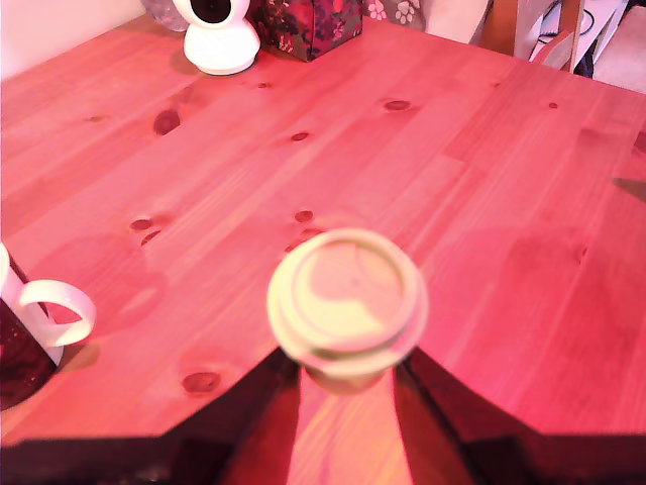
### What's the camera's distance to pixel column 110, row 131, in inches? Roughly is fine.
18 inches.

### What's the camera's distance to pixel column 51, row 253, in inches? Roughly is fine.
14 inches.

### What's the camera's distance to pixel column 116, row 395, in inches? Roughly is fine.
11 inches.

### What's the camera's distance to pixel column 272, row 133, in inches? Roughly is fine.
18 inches.

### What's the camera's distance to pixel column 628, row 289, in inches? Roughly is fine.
13 inches.

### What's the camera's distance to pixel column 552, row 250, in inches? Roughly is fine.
13 inches.

